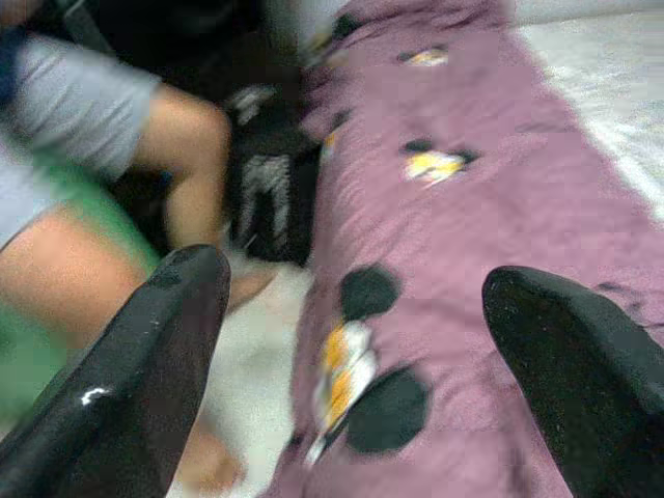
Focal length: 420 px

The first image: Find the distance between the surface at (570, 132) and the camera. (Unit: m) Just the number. 0.721
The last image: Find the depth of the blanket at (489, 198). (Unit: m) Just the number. 0.610
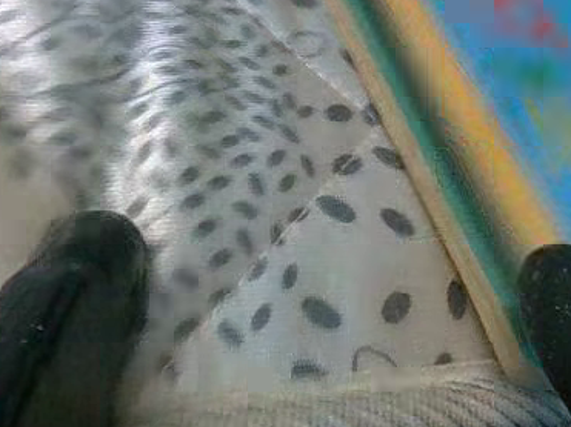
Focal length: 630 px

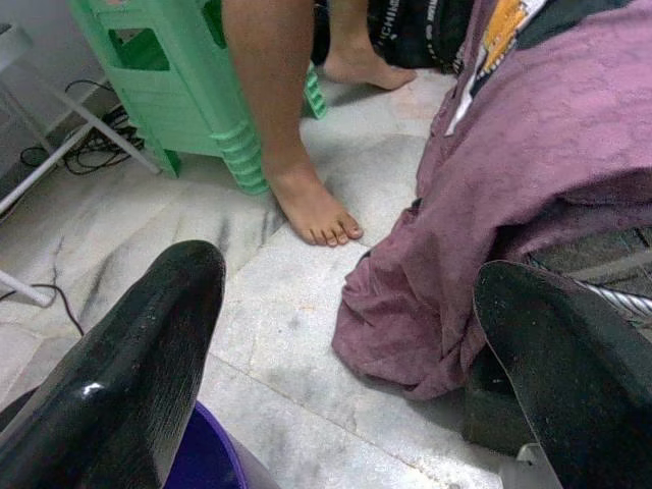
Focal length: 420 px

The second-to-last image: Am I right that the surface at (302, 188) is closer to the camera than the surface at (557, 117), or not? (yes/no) yes
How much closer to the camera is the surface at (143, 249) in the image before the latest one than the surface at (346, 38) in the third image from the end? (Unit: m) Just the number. 1.076
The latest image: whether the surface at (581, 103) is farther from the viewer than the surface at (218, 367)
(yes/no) no
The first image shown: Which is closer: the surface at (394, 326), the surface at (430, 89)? surface at (394, 326)
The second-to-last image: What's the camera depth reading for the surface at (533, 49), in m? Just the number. 0.171
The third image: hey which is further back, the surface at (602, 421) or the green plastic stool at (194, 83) green plastic stool at (194, 83)
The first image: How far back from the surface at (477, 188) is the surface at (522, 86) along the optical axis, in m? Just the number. 0.217
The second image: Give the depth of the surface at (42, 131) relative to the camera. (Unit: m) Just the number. 0.107
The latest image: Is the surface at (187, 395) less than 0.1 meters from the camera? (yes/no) yes
